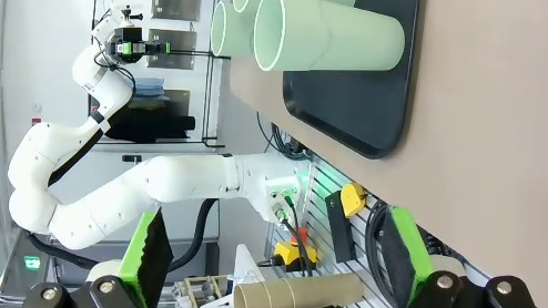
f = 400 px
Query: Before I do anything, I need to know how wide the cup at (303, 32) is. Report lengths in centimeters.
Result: 7.1 cm
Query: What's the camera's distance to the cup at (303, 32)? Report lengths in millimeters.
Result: 385 mm
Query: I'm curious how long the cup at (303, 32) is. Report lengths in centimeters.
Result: 17.0 cm
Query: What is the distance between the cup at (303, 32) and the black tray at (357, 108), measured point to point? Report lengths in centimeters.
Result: 18.5 cm
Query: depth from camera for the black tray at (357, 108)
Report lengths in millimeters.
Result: 532 mm
